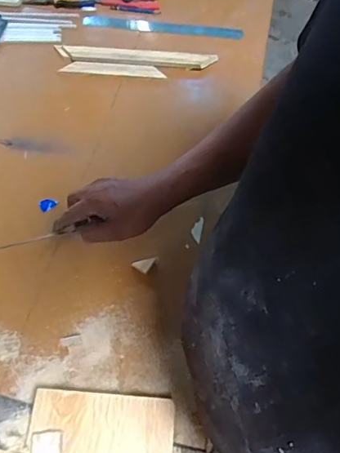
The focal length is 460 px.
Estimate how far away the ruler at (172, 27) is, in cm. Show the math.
Edges: (82, 19), (244, 35)
Actual size ≈ 33.0 cm
Size in the image = √((244 - 82)² + (35 - 19)²) = 163 px
Depth = focal length × actual size / size in the image = 460 × 33.0 / 163 = 93.1 cm
